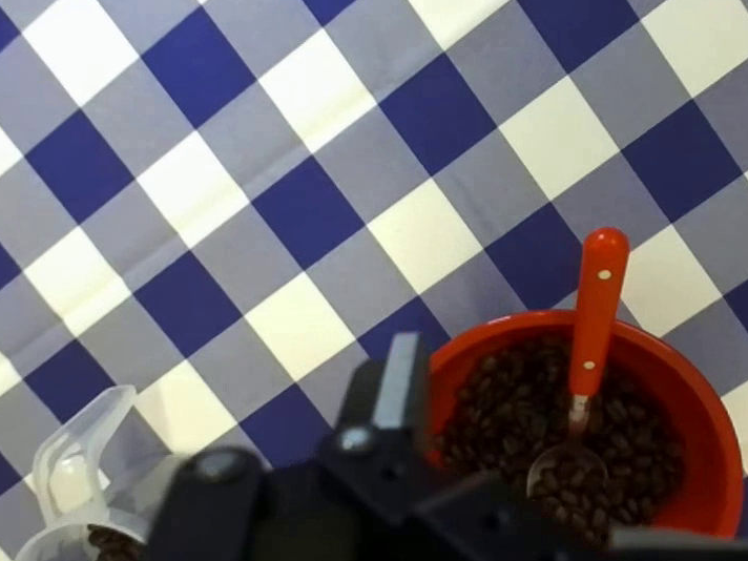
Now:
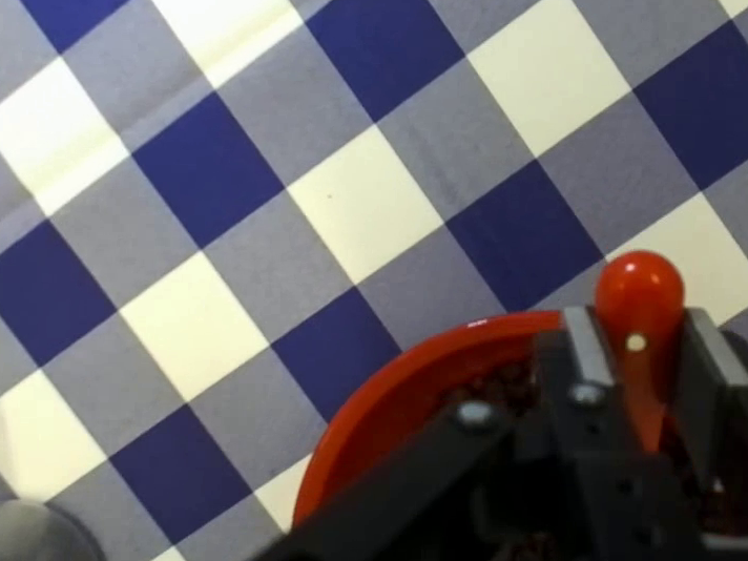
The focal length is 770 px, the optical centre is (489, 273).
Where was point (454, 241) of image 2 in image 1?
[490, 261]
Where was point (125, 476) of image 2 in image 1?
[250, 435]
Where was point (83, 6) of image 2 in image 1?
[213, 94]
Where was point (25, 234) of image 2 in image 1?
[173, 261]
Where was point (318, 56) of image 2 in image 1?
[388, 128]
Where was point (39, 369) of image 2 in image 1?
[185, 359]
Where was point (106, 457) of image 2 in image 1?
[237, 422]
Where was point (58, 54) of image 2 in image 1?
[194, 129]
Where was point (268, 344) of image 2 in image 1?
[355, 338]
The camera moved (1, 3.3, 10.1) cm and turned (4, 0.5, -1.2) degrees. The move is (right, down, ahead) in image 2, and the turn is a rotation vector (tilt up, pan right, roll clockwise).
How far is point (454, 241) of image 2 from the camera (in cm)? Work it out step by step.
Match in image 1: (490, 261)
Lens distortion: small
Corrected for the turn = (490, 261) rotated by (-4, -0.5, 1.2) degrees = (483, 315)
Shift in y = 315 - 241 = 74 px
Pixels from centre = 315 - 273 = 42 px
Depth = (focal length * move down - pixels from centre * move ahead) / shift = (770 * 3.3 - 42 * 10.1) / 74 = (2541 - 424.2) / 74 = 2116.8 / 74 = 28.6 cm
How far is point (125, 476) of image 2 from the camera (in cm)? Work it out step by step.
Match in image 1: (250, 435)
Lens distortion: small
Corrected for the turn = (250, 435) rotated by (-4, -0.5, 1.2) degrees = (234, 487)
Shift in x = 234 - 125 = 109 px
Pixels from centre = 234 - 489 = -255 px
Depth = (focal length * move right - pixels from centre * move ahead) / shift = (770 * 1 - (-255) * 10.1) / 109 = (770 - (-2575.5)) / 109 = 3345.5 / 109 = 30.7 cm
